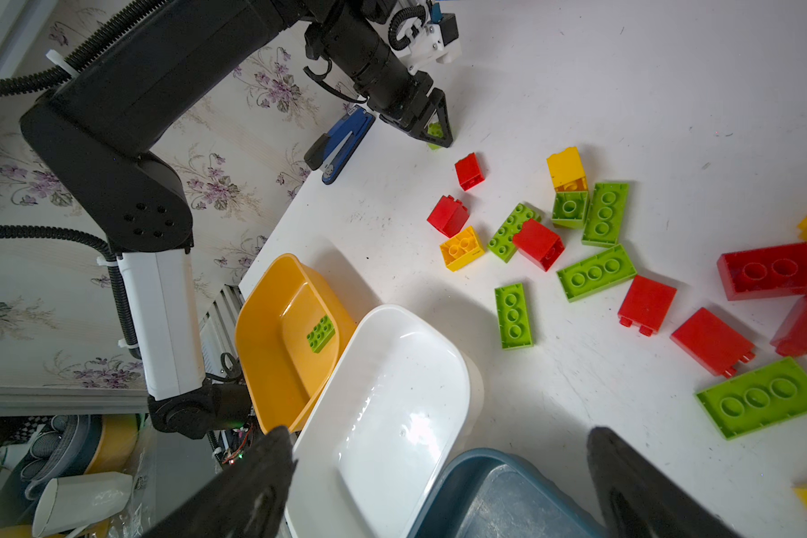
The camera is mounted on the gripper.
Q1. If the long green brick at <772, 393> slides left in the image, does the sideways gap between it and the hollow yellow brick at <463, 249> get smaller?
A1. yes

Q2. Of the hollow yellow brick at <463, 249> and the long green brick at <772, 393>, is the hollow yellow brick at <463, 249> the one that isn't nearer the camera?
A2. yes

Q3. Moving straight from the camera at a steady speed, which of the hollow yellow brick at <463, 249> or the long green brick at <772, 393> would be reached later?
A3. the hollow yellow brick

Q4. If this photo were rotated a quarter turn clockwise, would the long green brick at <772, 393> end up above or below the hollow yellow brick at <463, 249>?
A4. below

